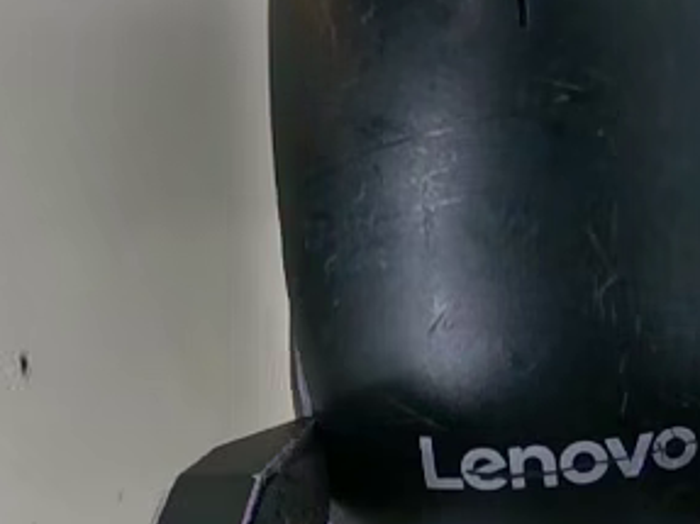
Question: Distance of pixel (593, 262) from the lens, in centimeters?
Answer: Roughly 8.4 cm

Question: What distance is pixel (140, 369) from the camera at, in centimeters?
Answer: Roughly 12.4 cm

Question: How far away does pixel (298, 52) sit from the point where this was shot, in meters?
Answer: Roughly 0.100 m

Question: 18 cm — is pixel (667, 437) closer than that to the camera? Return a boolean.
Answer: True

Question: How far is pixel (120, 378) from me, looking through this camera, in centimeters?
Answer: Roughly 12.4 cm

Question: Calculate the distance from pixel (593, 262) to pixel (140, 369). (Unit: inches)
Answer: Roughly 2.5 in

